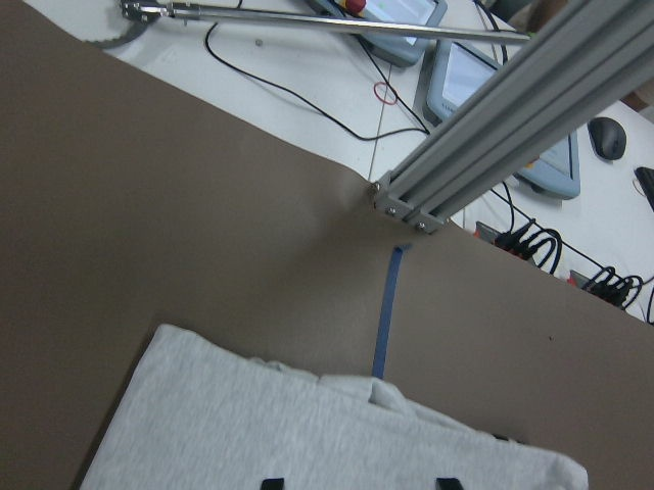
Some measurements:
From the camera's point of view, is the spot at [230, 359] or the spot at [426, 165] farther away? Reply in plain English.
Out of the spot at [426, 165] and the spot at [230, 359], the one further from the camera is the spot at [426, 165].
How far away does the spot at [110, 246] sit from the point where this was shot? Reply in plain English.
The camera sees the spot at [110, 246] at a depth of 28.9 cm.
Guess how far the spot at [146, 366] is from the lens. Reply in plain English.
From the viewpoint of this photo, the spot at [146, 366] is 28.2 cm away.
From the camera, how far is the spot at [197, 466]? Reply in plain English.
The camera is separated from the spot at [197, 466] by 28.4 cm.
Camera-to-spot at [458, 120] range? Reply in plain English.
In camera coordinates, the spot at [458, 120] has a depth of 33.2 cm.
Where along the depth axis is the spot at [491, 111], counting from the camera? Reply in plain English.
Measured from the camera, the spot at [491, 111] is 30.9 cm away.
